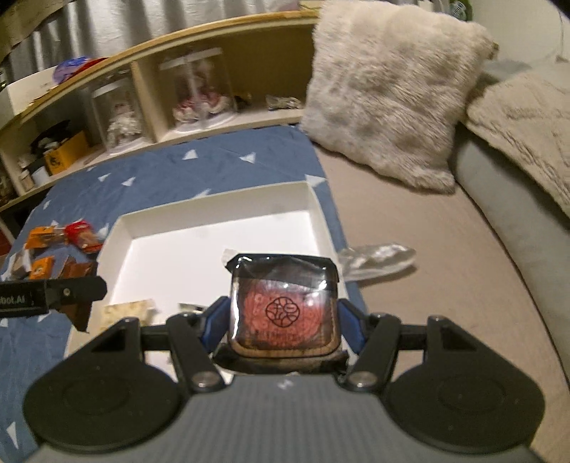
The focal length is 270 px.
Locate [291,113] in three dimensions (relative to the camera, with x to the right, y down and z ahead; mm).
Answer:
(18, -348, 661)

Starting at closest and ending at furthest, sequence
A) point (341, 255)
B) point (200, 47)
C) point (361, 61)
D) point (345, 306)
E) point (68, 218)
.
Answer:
point (345, 306) → point (341, 255) → point (361, 61) → point (68, 218) → point (200, 47)

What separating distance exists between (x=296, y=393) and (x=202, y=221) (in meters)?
0.386

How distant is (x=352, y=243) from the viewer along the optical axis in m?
0.376

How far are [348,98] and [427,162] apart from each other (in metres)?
0.187

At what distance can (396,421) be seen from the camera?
4.1 cm

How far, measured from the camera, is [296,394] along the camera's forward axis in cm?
5.3

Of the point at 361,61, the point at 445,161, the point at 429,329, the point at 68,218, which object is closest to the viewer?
the point at 429,329

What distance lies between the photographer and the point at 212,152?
1.853ft

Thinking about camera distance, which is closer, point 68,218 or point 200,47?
point 68,218

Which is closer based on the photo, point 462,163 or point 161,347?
point 161,347

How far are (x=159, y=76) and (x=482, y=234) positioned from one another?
86.6 centimetres

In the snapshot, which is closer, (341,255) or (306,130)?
(341,255)

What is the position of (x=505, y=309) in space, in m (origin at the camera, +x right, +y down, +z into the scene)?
(0.303, 0.094, 0.263)

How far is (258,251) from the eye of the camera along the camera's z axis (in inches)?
14.31

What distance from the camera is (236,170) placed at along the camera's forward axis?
502 mm

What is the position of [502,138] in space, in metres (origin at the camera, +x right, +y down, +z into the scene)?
(0.339, -0.161, 0.286)

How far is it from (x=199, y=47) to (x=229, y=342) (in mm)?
715

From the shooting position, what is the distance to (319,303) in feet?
0.439

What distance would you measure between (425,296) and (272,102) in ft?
2.086

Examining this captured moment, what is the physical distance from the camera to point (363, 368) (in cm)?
6.2

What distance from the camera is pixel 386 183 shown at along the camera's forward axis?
1.533 feet

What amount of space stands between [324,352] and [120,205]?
520mm
